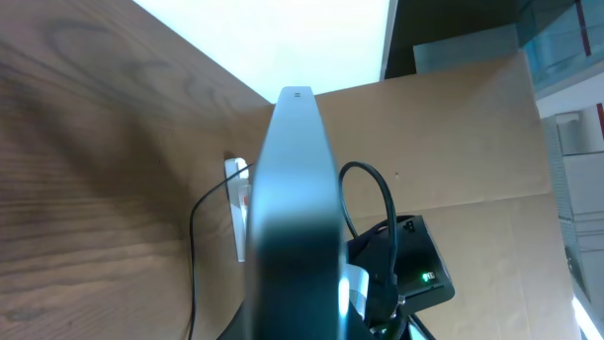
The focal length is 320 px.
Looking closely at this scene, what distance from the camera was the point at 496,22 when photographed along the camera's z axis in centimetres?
96.0

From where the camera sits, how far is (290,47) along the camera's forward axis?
697 mm

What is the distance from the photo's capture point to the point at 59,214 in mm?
287

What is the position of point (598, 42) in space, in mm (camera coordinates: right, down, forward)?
(2307, -996, 2454)

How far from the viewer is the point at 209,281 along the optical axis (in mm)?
521

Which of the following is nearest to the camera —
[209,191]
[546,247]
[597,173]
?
[209,191]

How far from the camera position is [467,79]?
3.155ft

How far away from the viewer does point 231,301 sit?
589 mm

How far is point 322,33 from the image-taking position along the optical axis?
2.143 ft

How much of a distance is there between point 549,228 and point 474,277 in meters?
0.248

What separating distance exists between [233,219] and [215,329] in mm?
205

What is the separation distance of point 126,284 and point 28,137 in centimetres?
17.6

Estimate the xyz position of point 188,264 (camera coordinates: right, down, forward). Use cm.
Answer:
(-16.7, 13.9, 47.2)

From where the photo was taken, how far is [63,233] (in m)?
0.287

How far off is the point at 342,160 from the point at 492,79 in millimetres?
508

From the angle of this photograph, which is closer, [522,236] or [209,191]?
[209,191]

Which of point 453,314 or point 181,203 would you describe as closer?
point 181,203
